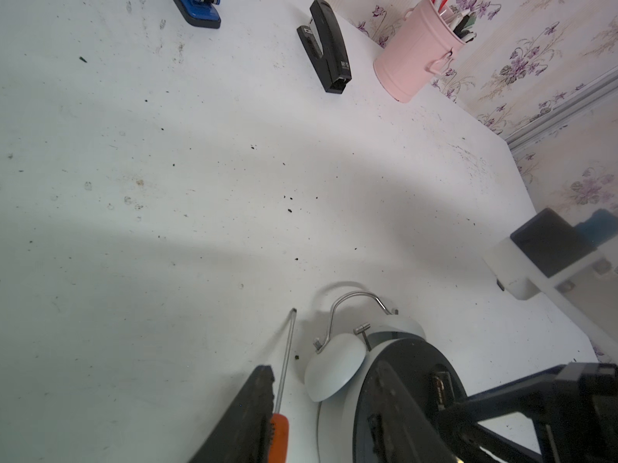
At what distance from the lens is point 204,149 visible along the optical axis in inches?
8.80

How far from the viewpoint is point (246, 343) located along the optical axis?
0.185 meters

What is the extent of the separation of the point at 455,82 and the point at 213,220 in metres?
0.686

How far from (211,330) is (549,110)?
968mm

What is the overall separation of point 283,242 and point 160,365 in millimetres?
115

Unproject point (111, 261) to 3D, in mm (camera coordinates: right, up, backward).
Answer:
(-119, -17, -165)

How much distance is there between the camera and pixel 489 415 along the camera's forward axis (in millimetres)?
151

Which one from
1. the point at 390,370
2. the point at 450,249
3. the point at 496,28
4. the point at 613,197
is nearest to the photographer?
the point at 390,370

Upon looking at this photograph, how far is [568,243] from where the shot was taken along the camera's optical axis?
0.128 metres

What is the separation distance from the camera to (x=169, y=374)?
15.9 cm

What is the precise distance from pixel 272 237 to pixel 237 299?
0.057 meters

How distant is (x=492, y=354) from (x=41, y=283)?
43.8 cm

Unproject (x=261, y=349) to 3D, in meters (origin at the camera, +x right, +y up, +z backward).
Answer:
(-0.033, -0.079, -0.189)

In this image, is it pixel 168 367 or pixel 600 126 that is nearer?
pixel 168 367

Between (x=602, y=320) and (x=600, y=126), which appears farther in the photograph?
(x=600, y=126)

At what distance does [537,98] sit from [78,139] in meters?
0.934

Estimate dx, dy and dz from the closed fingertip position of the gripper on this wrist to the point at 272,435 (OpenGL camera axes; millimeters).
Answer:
(-18, -16, 4)

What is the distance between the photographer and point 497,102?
0.659m

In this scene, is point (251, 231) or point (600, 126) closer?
point (251, 231)

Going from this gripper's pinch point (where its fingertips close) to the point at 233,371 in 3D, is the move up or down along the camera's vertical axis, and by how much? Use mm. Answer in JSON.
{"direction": "down", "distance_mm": 37}

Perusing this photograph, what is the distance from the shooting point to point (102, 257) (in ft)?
0.537

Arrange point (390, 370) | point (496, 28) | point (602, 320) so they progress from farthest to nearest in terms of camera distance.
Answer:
1. point (496, 28)
2. point (602, 320)
3. point (390, 370)

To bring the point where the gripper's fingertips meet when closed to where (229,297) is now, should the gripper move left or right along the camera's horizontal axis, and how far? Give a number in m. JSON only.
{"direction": "left", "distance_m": 0.062}

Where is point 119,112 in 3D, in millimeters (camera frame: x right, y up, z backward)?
(-139, 83, -200)

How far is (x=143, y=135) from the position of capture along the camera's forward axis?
20.2 centimetres

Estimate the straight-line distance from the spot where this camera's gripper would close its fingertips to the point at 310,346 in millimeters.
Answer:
117

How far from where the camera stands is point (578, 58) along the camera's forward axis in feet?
1.836
